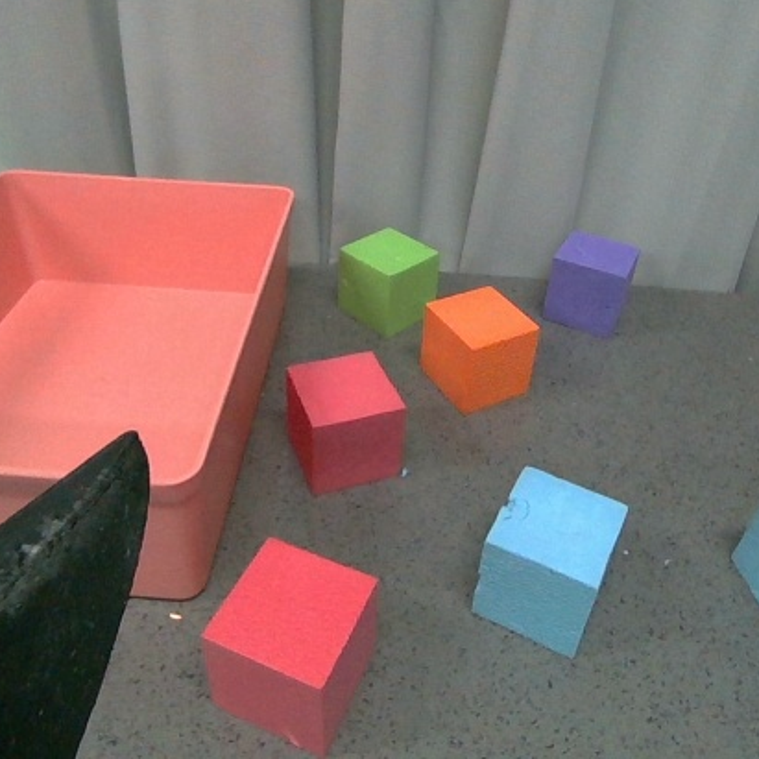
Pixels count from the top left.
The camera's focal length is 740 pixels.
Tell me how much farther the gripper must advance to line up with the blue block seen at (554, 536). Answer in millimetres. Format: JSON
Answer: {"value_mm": 189}
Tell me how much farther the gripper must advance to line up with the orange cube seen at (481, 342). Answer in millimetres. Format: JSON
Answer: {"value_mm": 356}
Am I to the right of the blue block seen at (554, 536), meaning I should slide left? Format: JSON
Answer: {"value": false}
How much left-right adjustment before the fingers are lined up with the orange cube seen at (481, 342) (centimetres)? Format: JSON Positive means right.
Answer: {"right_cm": 5.8}
